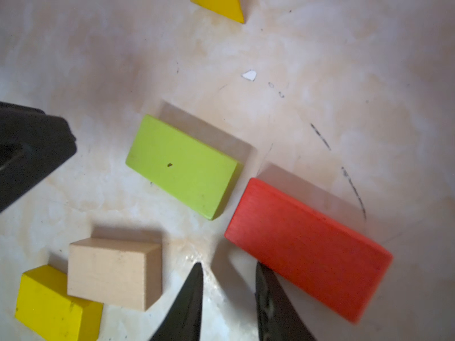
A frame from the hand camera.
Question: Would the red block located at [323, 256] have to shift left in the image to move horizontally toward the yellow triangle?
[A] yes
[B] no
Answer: A

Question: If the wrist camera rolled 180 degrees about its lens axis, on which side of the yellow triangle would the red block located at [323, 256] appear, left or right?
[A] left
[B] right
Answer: A

